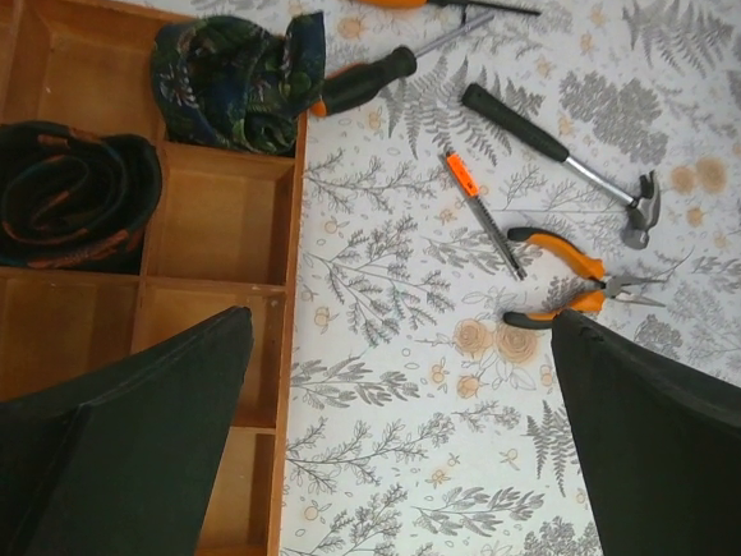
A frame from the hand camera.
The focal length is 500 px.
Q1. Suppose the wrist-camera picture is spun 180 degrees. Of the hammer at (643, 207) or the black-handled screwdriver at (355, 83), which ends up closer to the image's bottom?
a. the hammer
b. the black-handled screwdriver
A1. b

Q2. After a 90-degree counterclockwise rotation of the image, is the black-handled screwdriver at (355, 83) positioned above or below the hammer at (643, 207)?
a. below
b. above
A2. a

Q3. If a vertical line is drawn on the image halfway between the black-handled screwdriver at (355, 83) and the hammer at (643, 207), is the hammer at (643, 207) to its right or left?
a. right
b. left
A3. a

